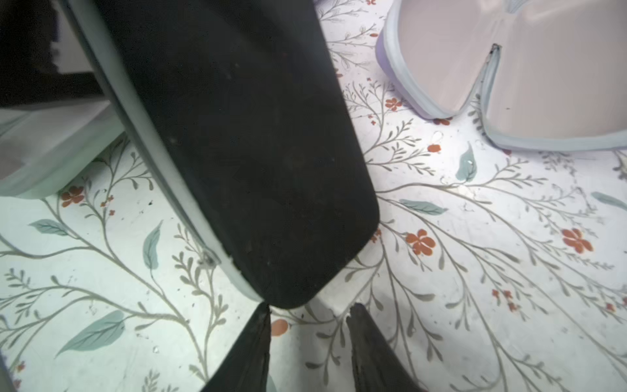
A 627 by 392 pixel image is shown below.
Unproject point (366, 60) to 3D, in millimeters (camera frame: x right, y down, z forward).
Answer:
(51, -112, 200)

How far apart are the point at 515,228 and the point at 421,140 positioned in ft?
0.249

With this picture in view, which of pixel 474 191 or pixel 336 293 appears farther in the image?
pixel 474 191

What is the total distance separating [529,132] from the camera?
156 mm

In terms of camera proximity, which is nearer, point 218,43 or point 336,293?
point 218,43

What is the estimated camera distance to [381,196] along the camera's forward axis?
0.144m

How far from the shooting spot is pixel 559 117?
15.9 cm

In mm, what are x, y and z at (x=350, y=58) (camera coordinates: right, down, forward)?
(37, -115, 202)

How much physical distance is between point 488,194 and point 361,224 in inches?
3.65

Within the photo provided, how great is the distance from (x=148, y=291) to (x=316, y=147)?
12.3 cm

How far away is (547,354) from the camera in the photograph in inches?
4.17

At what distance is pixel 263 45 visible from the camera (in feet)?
0.274

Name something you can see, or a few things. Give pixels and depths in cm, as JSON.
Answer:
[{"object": "opened lilac sleeve", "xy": [440, 61], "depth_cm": 17.8}]

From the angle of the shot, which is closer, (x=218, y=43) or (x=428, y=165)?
(x=218, y=43)

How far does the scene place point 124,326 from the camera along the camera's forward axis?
0.119 meters

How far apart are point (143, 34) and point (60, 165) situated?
4.99 inches

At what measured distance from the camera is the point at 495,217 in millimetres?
135

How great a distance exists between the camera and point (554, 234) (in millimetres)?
129
